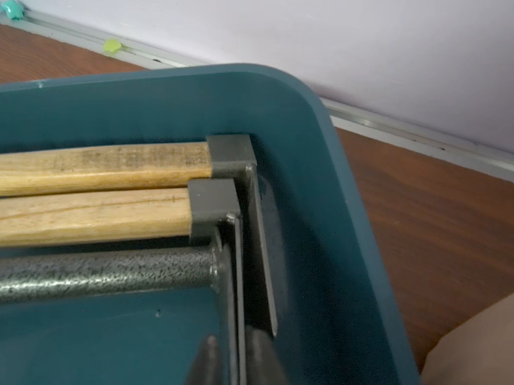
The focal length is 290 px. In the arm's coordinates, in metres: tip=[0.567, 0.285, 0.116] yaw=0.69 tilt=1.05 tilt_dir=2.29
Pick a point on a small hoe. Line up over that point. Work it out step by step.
Small hoe: at (0, 280)
Spot straight below the gripper: (242, 370)
Offset right in the image ~ -0.120 m
Offset up in the image ~ 0.033 m
Image right, in the arm's axes = (cos(yaw), sin(yaw)) = (cos(0.69), sin(0.69)) = (0.771, 0.637)
Image up, in the arm's axes = (-sin(yaw), cos(yaw)) = (-0.637, 0.771)
Move = offset right * image right + offset up * image up = -0.120 * (0.771, 0.637) + 0.033 * (-0.637, 0.771) = (-0.114, -0.051) m
Target = tip + move = (0.567, 0.285) + (-0.114, -0.051) = (0.453, 0.234) m
Length of the move = sqrt((-0.114)**2 + (-0.051)**2) = 0.125 m
Already lined up (within 0.02 m)? 0.125 >= 0.02, so no
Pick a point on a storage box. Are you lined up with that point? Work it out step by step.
Storage box: at (111, 107)
Spot straight below the gripper: (242, 370)
Offset right in the image ~ -0.081 m
Offset up in the image ~ 0.136 m
Image right, in the arm's axes = (cos(yaw), sin(yaw)) = (cos(0.69), sin(0.69)) = (0.771, 0.637)
Image up, in the arm's axes = (-sin(yaw), cos(yaw)) = (-0.637, 0.771)
Move = offset right * image right + offset up * image up = -0.081 * (0.771, 0.637) + 0.136 * (-0.637, 0.771) = (-0.149, 0.053) m
Target = tip + move = (0.567, 0.285) + (-0.149, 0.053) = (0.418, 0.338) m
Length of the move = sqrt((-0.149)**2 + 0.053**2) = 0.158 m
Lined up (within 0.02 m)? 0.158 >= 0.02, so no
